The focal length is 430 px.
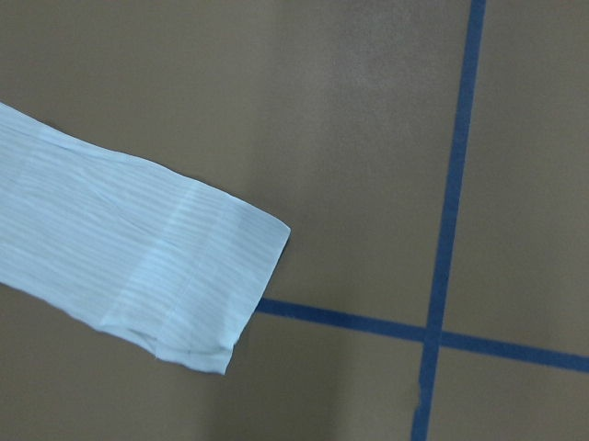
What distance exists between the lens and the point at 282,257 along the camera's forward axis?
291mm

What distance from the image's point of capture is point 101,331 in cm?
29.9

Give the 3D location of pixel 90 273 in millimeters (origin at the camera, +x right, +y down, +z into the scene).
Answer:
(-146, 39, 302)

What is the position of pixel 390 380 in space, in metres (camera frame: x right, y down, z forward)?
(0.062, 0.105, 0.276)

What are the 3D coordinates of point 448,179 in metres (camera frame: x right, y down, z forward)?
(0.102, -0.027, 0.285)

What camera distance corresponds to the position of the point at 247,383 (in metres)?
0.28

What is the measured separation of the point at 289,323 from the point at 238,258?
0.06 metres

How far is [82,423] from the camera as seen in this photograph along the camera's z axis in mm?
293

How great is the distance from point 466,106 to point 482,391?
188mm

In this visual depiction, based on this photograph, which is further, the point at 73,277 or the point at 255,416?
the point at 73,277

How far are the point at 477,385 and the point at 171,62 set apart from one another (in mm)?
306

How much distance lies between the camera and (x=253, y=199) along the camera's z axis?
297 mm

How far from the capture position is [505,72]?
0.945 ft

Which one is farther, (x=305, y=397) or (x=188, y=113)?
(x=188, y=113)

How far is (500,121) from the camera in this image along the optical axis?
28.5 cm

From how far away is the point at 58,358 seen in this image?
30.0 centimetres

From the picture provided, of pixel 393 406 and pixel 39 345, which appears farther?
pixel 39 345

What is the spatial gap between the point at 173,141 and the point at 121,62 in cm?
7.5

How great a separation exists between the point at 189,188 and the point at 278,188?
6.3 centimetres

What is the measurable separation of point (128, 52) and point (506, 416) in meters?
0.36

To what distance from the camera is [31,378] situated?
11.80 inches
